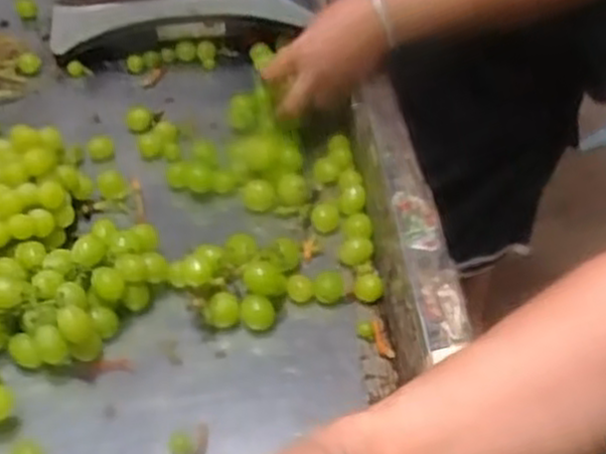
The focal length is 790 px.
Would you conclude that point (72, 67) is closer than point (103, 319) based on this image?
No

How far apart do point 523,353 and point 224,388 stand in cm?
26.6

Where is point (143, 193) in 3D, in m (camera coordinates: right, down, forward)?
(-0.147, -0.031, 0.721)

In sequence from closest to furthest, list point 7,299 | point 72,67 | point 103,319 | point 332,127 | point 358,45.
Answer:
1. point 7,299
2. point 103,319
3. point 358,45
4. point 332,127
5. point 72,67

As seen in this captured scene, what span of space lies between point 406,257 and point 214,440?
0.185 meters

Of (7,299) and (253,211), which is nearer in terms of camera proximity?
(7,299)

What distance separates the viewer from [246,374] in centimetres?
58.2

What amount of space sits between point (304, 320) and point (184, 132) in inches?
11.10

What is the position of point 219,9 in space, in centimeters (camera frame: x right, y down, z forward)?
(-9.3, -24.4, 88.9)

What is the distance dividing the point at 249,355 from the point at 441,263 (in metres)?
0.160

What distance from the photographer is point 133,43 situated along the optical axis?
908 millimetres

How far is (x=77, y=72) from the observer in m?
0.896

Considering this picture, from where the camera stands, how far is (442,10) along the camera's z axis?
2.270 feet

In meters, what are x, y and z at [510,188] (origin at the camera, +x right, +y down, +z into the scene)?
(0.239, -0.044, 0.927)

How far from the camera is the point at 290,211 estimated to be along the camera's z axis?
2.386 ft

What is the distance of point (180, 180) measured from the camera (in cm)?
73.7

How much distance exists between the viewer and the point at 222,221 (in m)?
0.754

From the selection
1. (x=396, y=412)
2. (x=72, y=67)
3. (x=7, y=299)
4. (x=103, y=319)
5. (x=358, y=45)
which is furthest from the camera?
(x=72, y=67)

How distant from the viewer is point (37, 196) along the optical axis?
2.052ft

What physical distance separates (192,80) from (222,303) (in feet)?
1.201

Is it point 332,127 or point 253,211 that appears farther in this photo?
point 332,127

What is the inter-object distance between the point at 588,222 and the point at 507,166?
125.9 centimetres

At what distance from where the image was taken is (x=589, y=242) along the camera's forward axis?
81.10 inches
